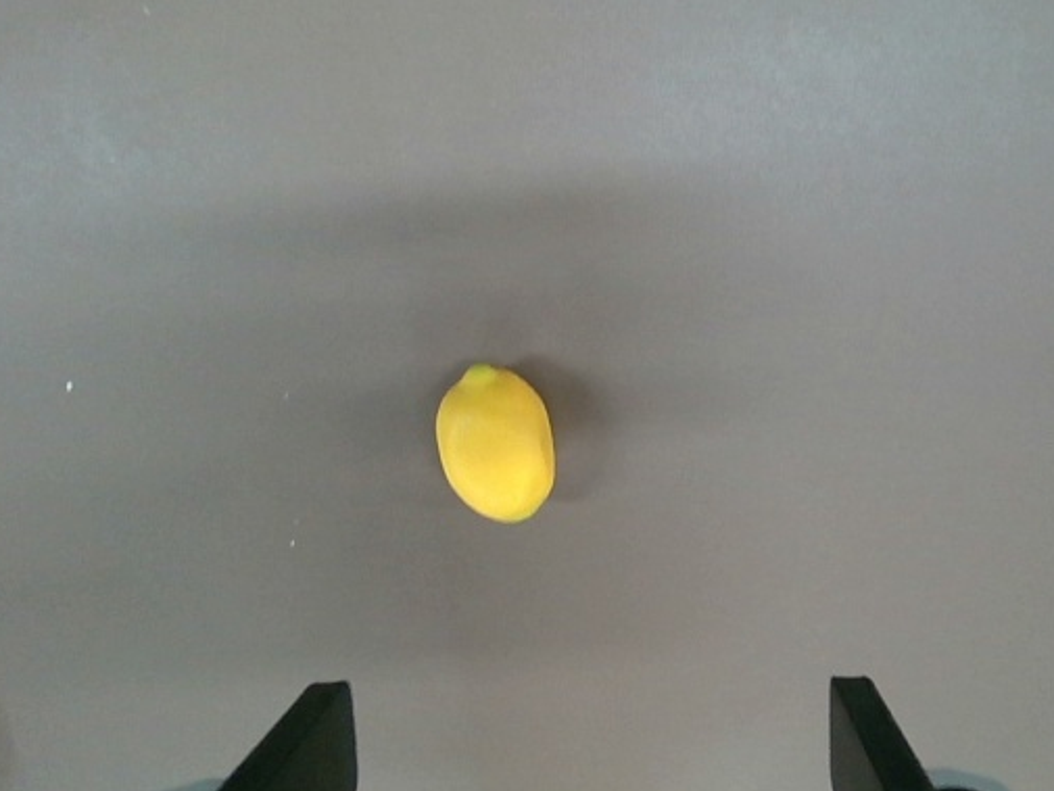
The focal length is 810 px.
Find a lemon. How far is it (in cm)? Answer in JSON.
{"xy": [495, 433], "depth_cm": 43.0}
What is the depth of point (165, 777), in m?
0.571
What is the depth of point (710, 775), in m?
0.559
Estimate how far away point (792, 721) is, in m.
0.544
